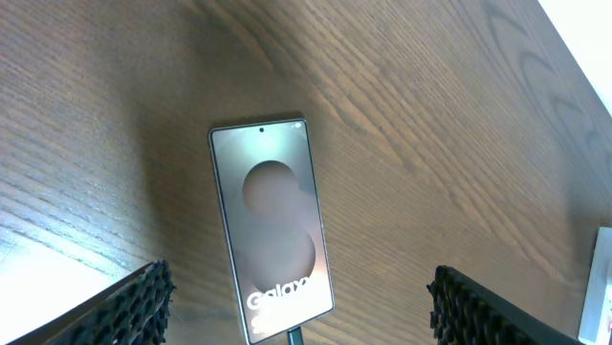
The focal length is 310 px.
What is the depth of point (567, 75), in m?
0.509
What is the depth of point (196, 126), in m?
0.218
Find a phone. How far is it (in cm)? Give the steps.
Location: (262, 159)
Edges: (227, 237), (321, 222)
Size in the image = √((321 - 227)² + (237 - 222)²) = 95 px
Physical size ≈ 7.6 cm
Depth = focal length × physical size / size in the image = 310 × 7.6 / 95 = 24.8 cm
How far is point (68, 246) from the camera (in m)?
0.182
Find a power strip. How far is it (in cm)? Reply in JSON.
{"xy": [596, 322], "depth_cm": 51.7}
